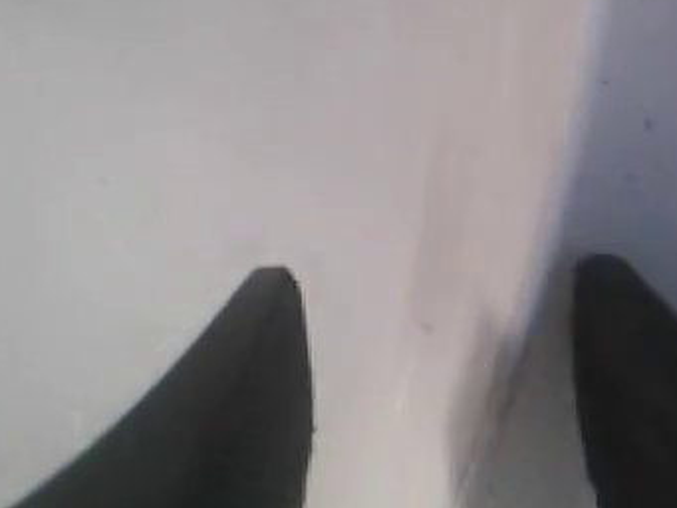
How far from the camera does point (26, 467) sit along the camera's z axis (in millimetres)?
205

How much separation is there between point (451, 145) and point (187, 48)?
0.049 meters

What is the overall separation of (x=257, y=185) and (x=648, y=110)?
63mm

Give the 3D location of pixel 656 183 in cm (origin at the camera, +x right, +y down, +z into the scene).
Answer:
(3.7, -0.8, 11.2)

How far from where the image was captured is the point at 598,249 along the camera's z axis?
0.390 feet

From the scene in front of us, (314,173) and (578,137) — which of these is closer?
(578,137)

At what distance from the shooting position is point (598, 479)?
0.355 feet

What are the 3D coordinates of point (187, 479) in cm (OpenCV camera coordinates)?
(-1.2, 1.8, 8.3)

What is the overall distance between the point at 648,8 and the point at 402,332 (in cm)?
5.7

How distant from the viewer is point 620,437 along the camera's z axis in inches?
3.81

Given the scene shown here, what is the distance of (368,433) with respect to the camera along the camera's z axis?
14.9 centimetres

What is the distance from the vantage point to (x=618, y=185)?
11.5 centimetres

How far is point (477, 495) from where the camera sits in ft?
0.457

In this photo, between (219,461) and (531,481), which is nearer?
(219,461)

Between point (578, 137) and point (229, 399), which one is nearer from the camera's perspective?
point (229, 399)

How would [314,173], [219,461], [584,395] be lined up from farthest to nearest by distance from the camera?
[314,173]
[584,395]
[219,461]

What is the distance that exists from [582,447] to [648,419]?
3.2cm

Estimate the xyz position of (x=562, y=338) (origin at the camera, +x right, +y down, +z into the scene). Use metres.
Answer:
(0.028, 0.011, 0.125)

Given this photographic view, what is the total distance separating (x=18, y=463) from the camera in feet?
0.675

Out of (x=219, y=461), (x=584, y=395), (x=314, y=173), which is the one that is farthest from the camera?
(x=314, y=173)

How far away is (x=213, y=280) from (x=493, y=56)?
0.207 ft

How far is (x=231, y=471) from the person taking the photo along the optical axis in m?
0.083
